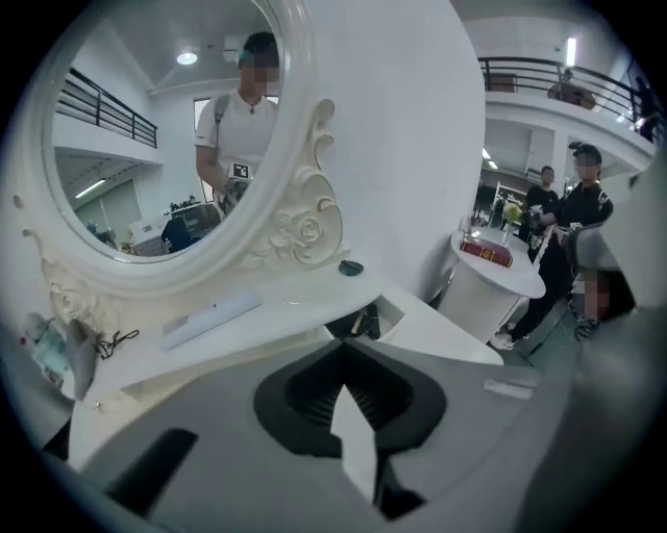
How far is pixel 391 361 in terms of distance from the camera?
0.066 meters

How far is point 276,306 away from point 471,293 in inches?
33.58

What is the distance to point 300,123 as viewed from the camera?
19.1cm

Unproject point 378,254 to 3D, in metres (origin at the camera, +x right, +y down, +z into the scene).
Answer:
(0.138, -0.029, 0.515)

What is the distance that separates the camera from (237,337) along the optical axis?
193 mm

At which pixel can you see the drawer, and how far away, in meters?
(360, 324), 0.280 meters

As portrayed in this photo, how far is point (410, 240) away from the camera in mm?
606

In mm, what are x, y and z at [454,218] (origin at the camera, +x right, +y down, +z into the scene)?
(737, -284, 837)

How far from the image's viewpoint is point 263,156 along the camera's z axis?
0.206 meters

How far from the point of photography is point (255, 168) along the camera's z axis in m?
0.216

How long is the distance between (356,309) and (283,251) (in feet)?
0.557

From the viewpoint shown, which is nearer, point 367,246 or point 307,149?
point 307,149

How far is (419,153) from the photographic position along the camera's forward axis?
423 millimetres

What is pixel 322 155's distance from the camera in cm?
24.3

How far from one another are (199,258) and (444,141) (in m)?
0.864

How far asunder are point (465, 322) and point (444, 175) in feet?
2.498

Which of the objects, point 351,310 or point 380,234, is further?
point 380,234

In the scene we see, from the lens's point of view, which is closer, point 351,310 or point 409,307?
point 351,310
